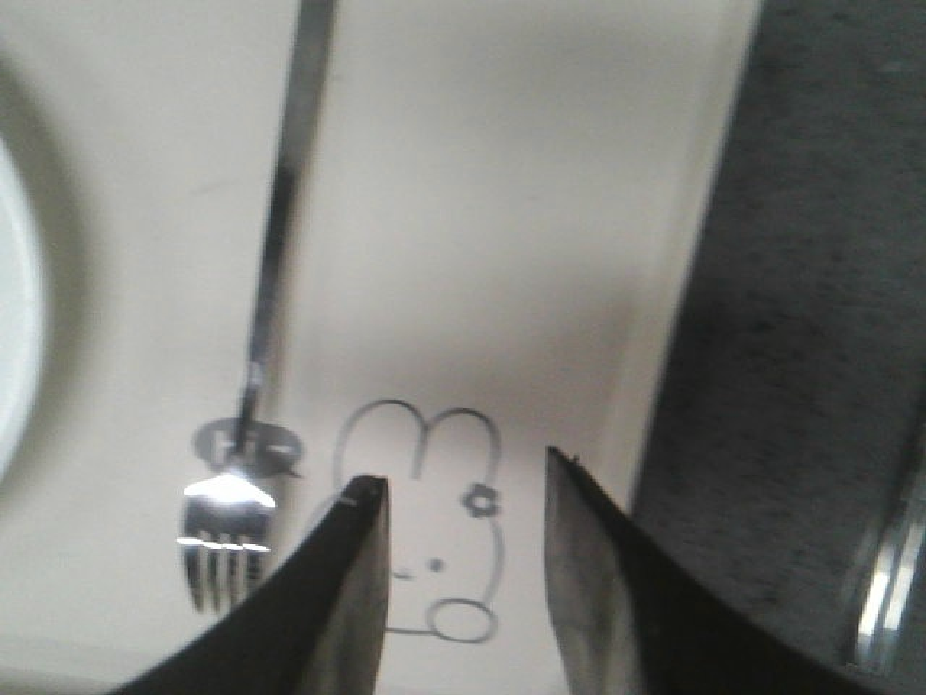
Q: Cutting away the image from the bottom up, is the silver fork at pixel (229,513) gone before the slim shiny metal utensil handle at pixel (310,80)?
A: yes
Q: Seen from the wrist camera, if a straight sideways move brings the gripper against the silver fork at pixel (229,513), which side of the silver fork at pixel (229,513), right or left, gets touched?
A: right
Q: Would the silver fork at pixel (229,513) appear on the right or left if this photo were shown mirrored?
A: right
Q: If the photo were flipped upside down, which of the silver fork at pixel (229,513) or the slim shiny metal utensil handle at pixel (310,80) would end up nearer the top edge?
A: the silver fork
